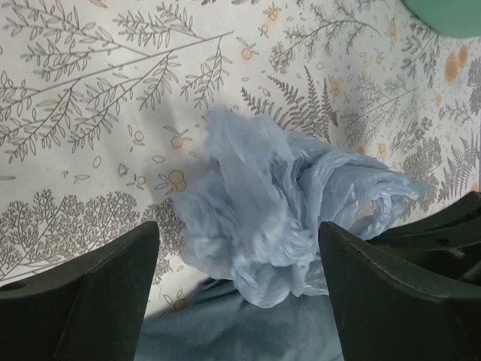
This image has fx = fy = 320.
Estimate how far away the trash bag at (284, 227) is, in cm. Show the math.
Actual size ~ 11.6 cm
Opposite edges: (253, 303), (320, 141)
Apparent size = sqrt((320 - 253)**2 + (303 - 141)**2) = 175 px
Distance = focal length * actual size / apparent size = 320 * 11.6 / 175 = 21.2 cm
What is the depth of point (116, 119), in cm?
19.6
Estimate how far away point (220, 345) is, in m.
0.226
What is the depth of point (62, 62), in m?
0.175
